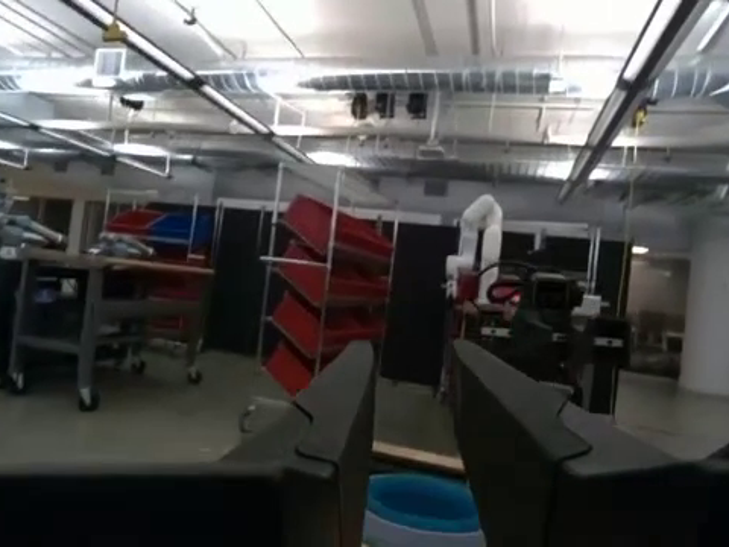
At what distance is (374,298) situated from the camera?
154.44 inches

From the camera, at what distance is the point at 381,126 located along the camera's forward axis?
4.924 m

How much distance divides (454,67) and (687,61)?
1.603 m

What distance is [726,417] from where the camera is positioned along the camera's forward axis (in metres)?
4.594

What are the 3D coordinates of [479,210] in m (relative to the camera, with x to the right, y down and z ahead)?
(0.684, -0.374, 2.925)

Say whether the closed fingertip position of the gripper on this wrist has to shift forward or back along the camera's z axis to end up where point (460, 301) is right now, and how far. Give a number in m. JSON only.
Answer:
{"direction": "forward", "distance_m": 2.884}

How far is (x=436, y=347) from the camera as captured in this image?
443.8 centimetres

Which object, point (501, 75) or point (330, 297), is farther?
point (501, 75)

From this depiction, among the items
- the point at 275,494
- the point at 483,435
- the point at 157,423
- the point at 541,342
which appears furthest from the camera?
the point at 157,423

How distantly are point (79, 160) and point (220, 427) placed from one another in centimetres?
466.4

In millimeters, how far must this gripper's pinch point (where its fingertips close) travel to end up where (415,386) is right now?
4483

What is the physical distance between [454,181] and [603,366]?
511.6 cm

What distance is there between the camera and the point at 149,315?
12.611 ft

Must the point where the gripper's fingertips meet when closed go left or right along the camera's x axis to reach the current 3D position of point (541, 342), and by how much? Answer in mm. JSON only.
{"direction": "right", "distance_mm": 200}

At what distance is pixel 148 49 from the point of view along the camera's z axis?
3.761m

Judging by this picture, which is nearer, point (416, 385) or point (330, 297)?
point (330, 297)

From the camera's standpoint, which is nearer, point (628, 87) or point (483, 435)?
point (483, 435)

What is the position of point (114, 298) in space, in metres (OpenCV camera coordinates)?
(-1.859, 0.188, 3.675)

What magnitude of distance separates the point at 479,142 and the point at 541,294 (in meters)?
4.662

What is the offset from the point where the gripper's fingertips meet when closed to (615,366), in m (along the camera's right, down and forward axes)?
(0.301, 0.096, 0.492)

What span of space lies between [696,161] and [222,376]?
5.058 m

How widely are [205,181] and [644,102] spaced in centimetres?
462.0

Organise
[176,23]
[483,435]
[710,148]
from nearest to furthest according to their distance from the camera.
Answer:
[483,435] → [176,23] → [710,148]

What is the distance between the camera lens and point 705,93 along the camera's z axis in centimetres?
339.7

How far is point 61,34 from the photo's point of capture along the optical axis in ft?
14.005

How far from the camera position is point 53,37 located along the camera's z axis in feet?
14.165

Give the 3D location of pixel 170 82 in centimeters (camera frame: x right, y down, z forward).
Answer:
(-165.9, -163.2, 423.7)
